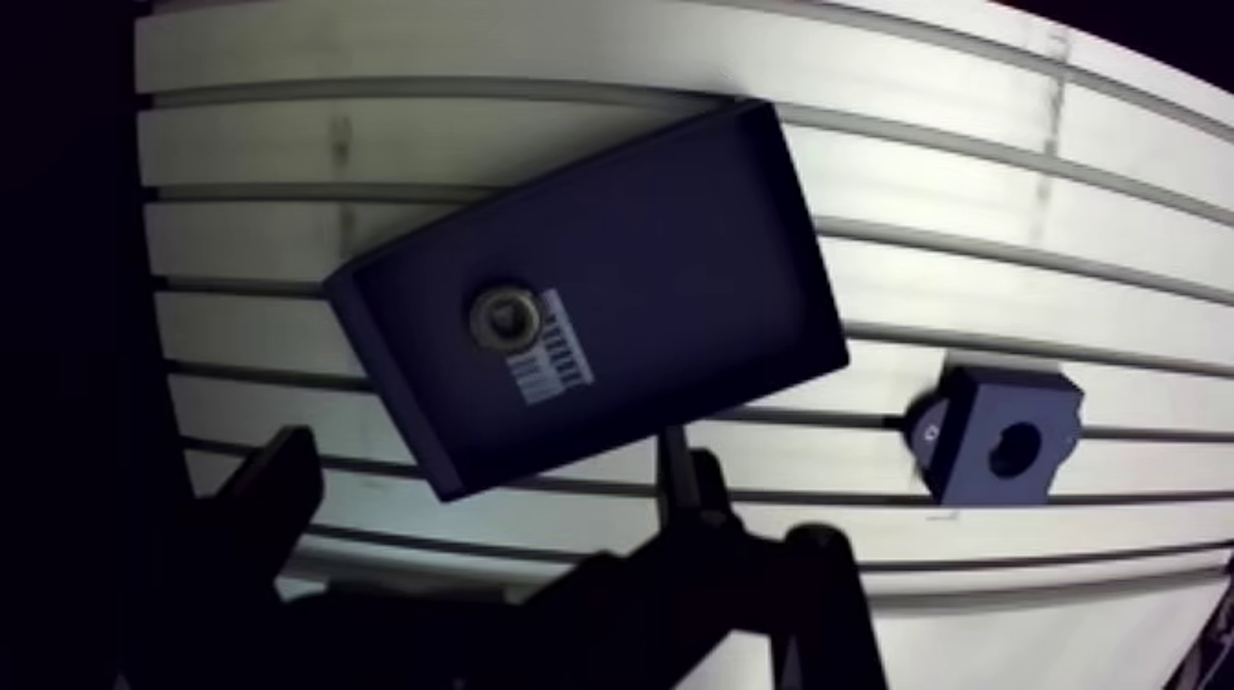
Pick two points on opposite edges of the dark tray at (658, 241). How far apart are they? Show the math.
Real span: about 20.8 cm
Edge pixels: (373, 384), (810, 227)
Span in pixels = sqrt((810 - 373)^2 + (384 - 227)^2) = 464 px
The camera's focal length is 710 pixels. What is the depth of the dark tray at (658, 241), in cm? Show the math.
Distance = focal length * real span / span in pixels = 710 * 20.8 / 464 = 31.8 cm
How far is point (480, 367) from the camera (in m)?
0.336
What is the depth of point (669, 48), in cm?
28.2
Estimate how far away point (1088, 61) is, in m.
0.273
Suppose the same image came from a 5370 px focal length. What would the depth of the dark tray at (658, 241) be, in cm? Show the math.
Distance = focal length * real span / span in pixels = 5370 * 20.8 / 464 = 240.7 cm
